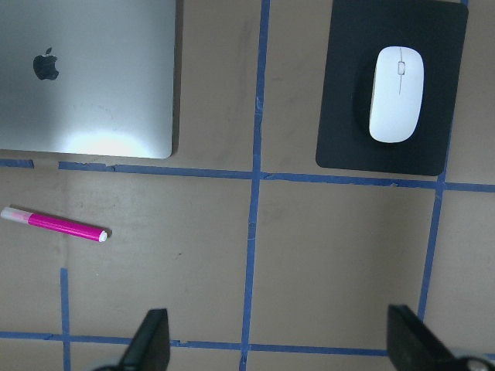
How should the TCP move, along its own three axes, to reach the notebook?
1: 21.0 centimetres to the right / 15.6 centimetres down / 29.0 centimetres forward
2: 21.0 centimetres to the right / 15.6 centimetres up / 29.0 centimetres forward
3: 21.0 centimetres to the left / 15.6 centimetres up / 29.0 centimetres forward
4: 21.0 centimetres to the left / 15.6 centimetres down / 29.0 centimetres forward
3

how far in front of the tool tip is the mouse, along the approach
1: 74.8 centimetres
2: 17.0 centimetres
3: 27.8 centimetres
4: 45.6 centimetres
3

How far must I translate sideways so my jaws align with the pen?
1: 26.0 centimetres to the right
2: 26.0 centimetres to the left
2

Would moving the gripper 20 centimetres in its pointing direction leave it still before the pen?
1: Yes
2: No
1

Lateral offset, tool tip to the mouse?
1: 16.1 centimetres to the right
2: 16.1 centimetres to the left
1

